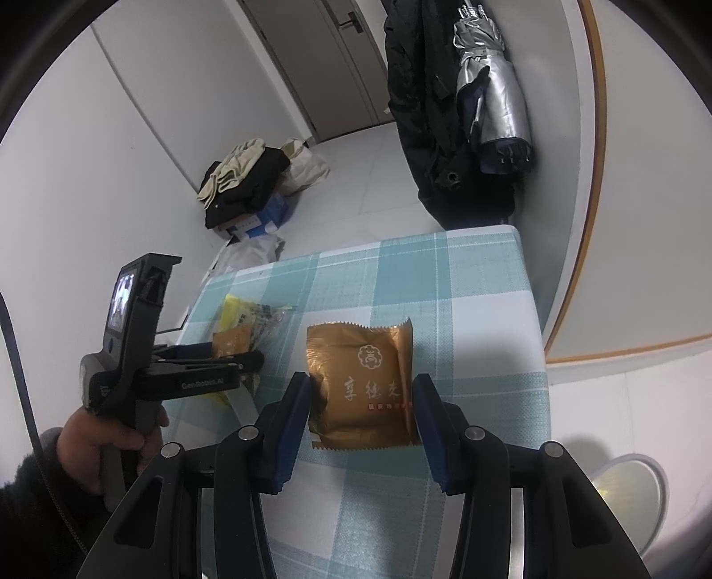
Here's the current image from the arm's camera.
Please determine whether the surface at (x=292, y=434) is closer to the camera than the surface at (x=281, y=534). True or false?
True.
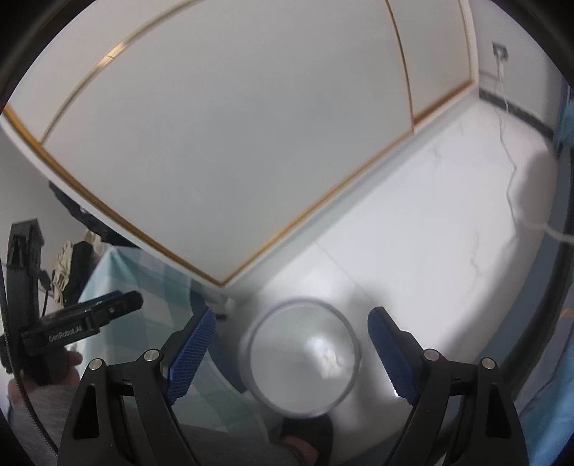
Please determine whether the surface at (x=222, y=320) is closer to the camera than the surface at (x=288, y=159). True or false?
False.
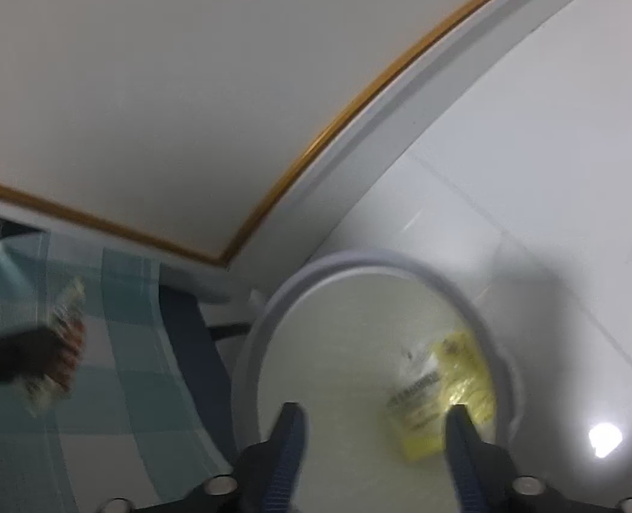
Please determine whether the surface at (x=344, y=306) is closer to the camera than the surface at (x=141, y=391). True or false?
True.
